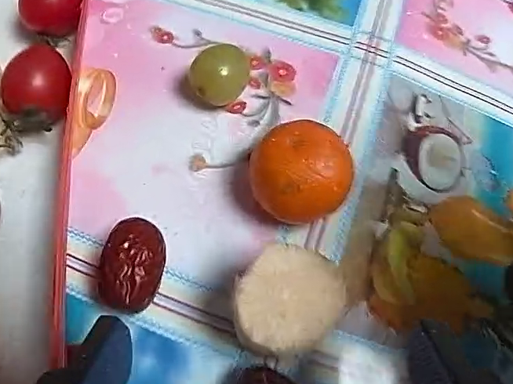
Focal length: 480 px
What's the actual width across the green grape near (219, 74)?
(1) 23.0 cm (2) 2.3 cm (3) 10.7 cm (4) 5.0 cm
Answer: 2
